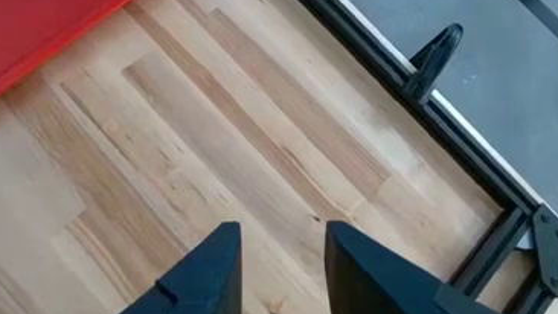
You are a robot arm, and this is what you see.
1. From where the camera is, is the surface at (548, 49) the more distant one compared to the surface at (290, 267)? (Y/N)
Y
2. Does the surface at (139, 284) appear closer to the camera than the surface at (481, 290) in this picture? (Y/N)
Y
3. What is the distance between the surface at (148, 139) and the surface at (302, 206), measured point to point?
Approximately 145 mm.
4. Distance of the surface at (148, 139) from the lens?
Estimated at 413 mm.
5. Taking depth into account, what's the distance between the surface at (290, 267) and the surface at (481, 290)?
~168 mm
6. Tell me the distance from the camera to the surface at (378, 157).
It's roughly 470 mm from the lens.
